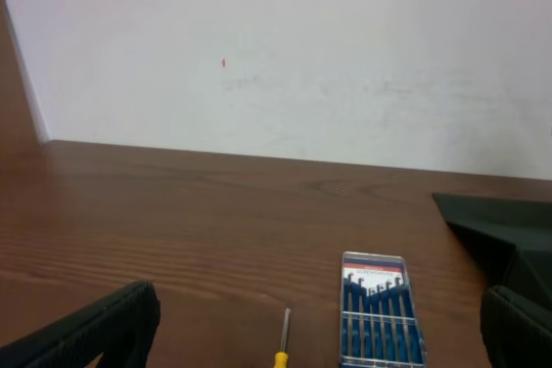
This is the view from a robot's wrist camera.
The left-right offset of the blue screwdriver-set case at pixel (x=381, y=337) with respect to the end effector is 5 cm right.
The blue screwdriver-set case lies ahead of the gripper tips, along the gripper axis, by 12 cm.
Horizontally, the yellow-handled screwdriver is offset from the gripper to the left.
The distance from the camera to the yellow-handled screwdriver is 28 cm.
